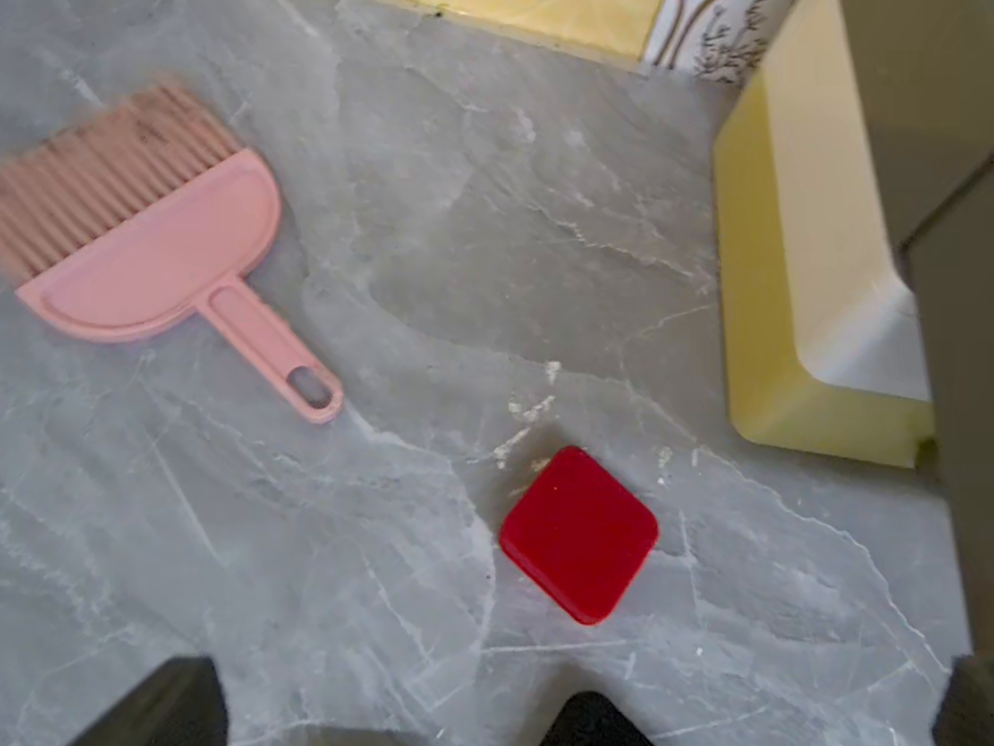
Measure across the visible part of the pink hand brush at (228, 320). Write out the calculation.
Real span ≈ 19.2 cm
Opposite edges: (53, 137), (325, 421)
Span in the image = √((325 - 53)² + (421 - 137)²) = 393 px
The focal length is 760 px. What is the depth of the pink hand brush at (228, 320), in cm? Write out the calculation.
Distance = focal length × real span / span in the image = 760 × 19.2 / 393 = 37.1 cm
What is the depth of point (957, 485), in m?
0.233
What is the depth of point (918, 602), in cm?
38.1
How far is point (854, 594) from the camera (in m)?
0.375
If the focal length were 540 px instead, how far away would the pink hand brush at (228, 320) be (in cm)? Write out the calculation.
Distance = focal length × real span / span in the image = 540 × 19.2 / 393 = 26.4 cm
